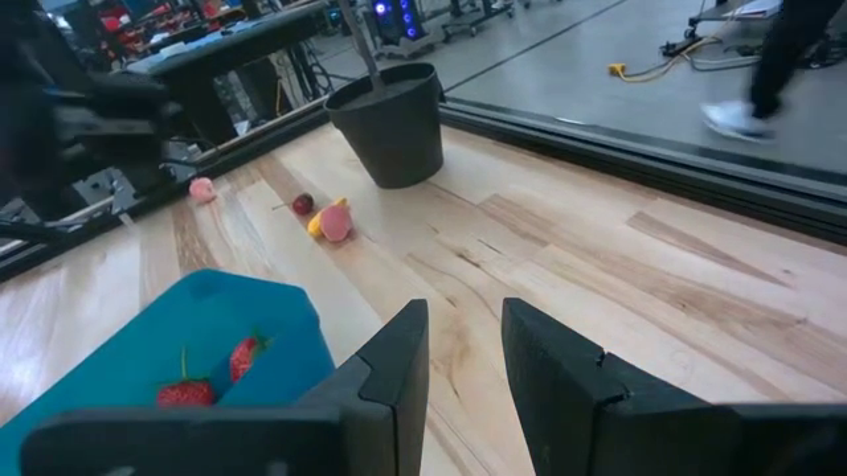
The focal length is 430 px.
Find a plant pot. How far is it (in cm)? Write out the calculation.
Position in the image: (389, 126)
Edges: (350, 145), (438, 112)
Span in pixels = √((438 − 350)² + (145 − 112)²) = 94 px
Real span ≈ 9.5 cm
Depth = focal length × real span ÷ span in pixels = 430 × 9.5 ÷ 94 = 43.5 cm
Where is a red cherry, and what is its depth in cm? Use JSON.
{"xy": [305, 202], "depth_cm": 47.7}
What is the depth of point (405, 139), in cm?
42.5
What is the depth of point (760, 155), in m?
1.676
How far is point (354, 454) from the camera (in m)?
0.039
